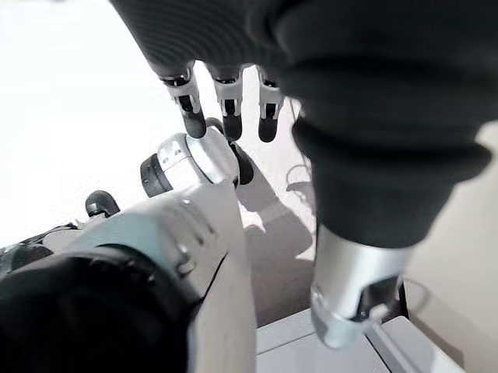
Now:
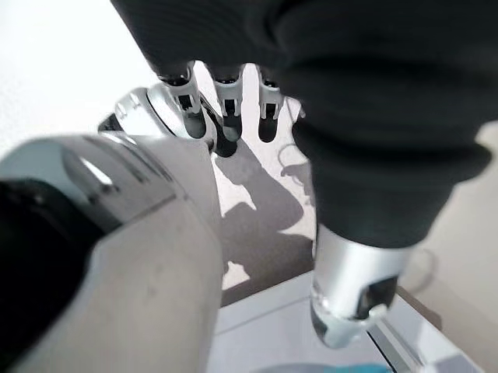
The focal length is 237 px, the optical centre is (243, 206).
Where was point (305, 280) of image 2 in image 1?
hidden
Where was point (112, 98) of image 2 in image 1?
[141, 130]
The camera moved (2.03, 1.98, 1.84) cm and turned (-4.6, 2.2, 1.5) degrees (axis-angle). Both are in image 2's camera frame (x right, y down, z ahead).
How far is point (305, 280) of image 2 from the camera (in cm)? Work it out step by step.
Same point in image 1: hidden, so can't triangulate
Depth ≈ 68.2 cm
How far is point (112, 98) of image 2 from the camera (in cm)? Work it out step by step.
Same point in image 1: (141, 130)
Lens distortion: small
Without the rotation = (141, 130) rotated by (4.6, -2.2, -1.5) degrees = (124, 110)
Shift in x = 124 - 112 = 12 px
Pixels from centre = 124 - 243 = -119 px
Depth = (focal length × move right - pixels from centre × move ahead) / shift = (237 × 2.03 - (-119) × 1.84) / 12 = (481.11 - (-218.96)) / 12 = 700.07 / 12 = 58.3 cm
